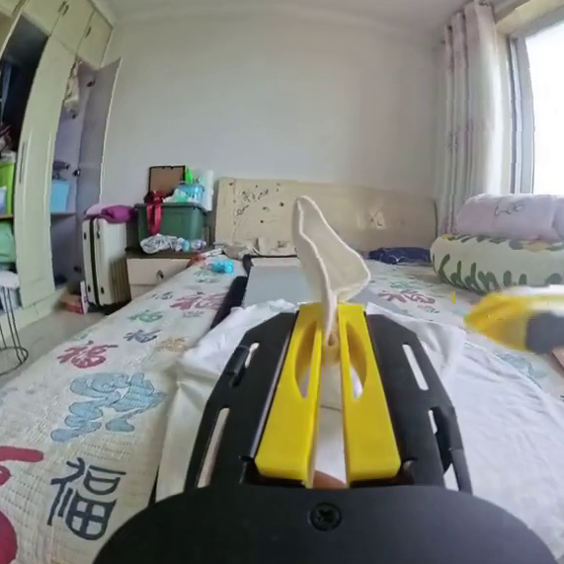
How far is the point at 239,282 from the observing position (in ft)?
6.966

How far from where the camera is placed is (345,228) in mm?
4167

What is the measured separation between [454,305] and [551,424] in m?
1.270

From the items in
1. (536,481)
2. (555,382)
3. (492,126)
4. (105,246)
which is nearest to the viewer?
(536,481)

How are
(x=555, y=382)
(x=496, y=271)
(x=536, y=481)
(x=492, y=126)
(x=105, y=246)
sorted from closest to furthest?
(x=536, y=481) → (x=555, y=382) → (x=496, y=271) → (x=492, y=126) → (x=105, y=246)

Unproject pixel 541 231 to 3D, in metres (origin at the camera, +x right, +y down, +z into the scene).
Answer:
(1.885, -0.416, 1.441)

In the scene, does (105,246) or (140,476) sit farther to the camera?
(105,246)

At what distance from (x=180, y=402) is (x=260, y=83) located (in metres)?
4.636

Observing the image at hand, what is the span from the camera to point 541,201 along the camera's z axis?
4.798 feet

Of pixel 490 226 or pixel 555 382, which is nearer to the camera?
pixel 555 382

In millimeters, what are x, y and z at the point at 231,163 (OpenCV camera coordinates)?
(-806, -1793, 4048)

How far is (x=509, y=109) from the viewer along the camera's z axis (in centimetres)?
256.3

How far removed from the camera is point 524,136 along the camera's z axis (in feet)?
8.301

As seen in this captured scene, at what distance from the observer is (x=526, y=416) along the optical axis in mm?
455

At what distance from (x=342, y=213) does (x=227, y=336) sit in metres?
3.610

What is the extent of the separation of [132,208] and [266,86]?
273.3 cm

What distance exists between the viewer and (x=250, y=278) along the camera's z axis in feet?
7.487

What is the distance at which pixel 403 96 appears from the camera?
381.1 cm

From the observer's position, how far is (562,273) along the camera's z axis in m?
1.114

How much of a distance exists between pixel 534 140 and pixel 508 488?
4255 millimetres

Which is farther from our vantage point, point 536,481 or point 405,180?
point 405,180

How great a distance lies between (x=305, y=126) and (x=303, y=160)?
54.9cm

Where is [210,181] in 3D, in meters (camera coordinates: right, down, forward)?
(-1.079, -1.477, 3.955)
